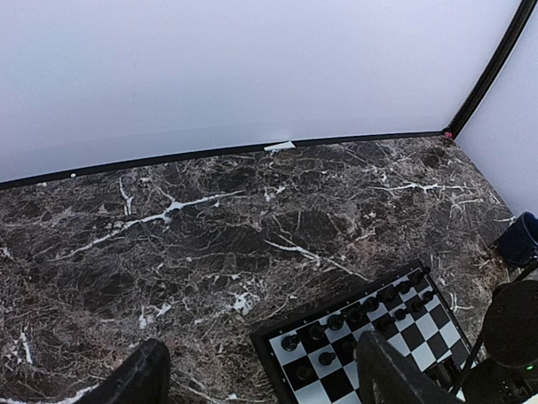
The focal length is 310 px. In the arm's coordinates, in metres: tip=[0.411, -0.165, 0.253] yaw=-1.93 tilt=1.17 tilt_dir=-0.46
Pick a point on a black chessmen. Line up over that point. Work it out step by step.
Black chessmen: at (288, 344)
Spot straight below the gripper: (213, 397)
Gap right in the image ≈ 0.077 m
Gap up in the image ≈ 0.060 m
Image right, in the arm's axes = (cos(yaw), sin(yaw)) = (cos(-1.93), sin(-1.93)) = (-0.352, -0.936)
Image up, in the arm's axes = (-sin(yaw), cos(yaw)) = (0.936, -0.352)
Move = gap right × image right + gap up × image up = 0.077 × (-0.352, -0.936) + 0.060 × (0.936, -0.352) = (0.029, -0.093) m
Target = tip + move = (0.411, -0.165) + (0.029, -0.093) = (0.440, -0.258) m
Distance to move = √(0.029² + (-0.093)²) = 0.097 m
Lined up before moving (within 0.02 m)? 0.097 ≥ 0.02, so no
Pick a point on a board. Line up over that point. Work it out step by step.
Board: at (429, 336)
Spot straight below the gripper: (213, 397)
Gap right in the image ≈ 0.276 m
Gap up in the image ≈ 0.058 m
Image right, in the arm's axes = (cos(yaw), sin(yaw)) = (cos(-1.93), sin(-1.93)) = (-0.352, -0.936)
Image up, in the arm's axes = (-sin(yaw), cos(yaw)) = (0.936, -0.352)
Move = gap right × image right + gap up × image up = 0.276 × (-0.352, -0.936) + 0.058 × (0.936, -0.352) = (-0.043, -0.279) m
Target = tip + move = (0.411, -0.165) + (-0.043, -0.279) = (0.368, -0.444) m
Distance to move = √((-0.043)² + (-0.279)²) = 0.282 m
Lined up before moving (within 0.02 m)? 0.282 ≥ 0.02, so no
